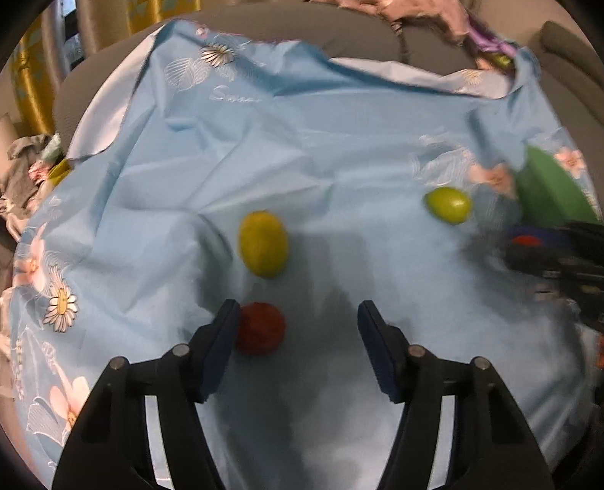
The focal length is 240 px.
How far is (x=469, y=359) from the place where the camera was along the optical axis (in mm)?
123

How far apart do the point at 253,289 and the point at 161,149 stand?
23.1 cm

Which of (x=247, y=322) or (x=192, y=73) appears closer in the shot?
(x=247, y=322)

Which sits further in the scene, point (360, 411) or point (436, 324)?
point (436, 324)

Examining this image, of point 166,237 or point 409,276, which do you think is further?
point 409,276

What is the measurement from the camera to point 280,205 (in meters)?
0.169

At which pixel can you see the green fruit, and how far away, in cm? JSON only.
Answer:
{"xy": [448, 205], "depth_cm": 17.8}

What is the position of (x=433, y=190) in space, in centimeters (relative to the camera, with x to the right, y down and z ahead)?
(12.6, -5.3, 19.6)

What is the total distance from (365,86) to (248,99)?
0.233 meters

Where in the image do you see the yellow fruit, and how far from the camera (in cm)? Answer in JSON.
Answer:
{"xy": [263, 243], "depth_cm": 14.2}

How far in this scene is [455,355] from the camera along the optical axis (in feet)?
0.413

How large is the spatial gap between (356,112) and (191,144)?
0.793 feet

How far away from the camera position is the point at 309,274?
0.163 meters

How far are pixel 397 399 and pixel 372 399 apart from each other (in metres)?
0.067

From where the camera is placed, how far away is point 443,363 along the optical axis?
0.216 ft

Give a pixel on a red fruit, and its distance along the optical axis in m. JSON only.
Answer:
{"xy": [260, 327], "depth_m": 0.119}

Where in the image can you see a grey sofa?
(340, 34)

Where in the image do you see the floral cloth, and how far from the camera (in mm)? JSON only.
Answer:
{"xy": [340, 149], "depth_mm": 233}

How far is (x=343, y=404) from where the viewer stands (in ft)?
0.373

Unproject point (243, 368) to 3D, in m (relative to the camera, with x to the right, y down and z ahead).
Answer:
(-0.035, 0.074, 0.124)

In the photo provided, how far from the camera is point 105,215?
0.165 m

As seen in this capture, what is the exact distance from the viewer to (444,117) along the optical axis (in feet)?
1.074
